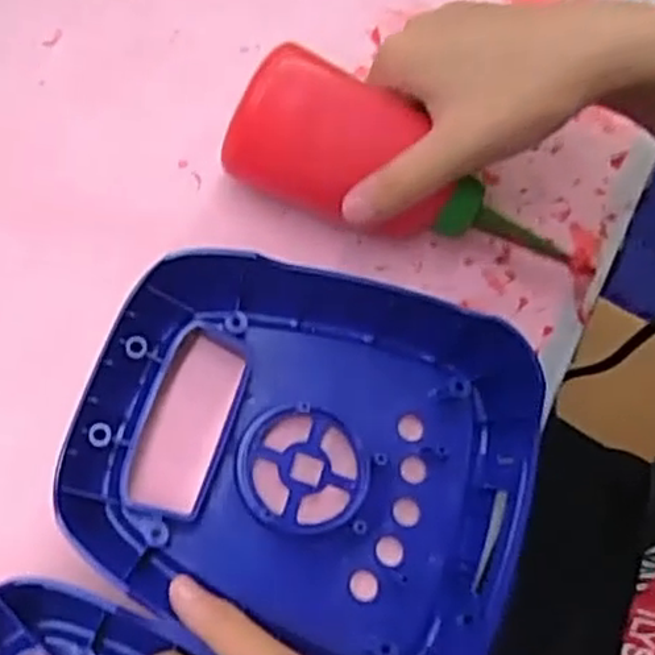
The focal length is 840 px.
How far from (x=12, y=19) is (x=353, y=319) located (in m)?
0.231

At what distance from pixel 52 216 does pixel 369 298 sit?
0.156 meters

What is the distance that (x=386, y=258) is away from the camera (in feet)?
1.361

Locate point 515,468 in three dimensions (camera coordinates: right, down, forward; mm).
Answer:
(75, 58, 375)

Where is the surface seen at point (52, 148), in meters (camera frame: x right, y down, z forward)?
(-0.136, -0.089, 0.395)

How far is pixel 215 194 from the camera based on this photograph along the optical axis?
407mm

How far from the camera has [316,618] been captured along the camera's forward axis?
35.9 centimetres

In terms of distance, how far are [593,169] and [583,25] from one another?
4.13 inches

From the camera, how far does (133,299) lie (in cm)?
35.3

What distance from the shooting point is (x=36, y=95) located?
39.6 centimetres

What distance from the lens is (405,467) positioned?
1.262ft

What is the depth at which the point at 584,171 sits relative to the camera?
0.447 m

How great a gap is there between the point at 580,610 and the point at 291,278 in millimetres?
234

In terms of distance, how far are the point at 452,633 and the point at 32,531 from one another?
180mm

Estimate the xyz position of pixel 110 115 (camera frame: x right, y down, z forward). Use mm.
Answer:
(-109, -107, 405)

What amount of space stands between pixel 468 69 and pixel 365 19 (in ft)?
0.365

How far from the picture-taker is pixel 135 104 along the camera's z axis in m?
0.409

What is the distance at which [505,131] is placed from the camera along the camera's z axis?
0.353 meters
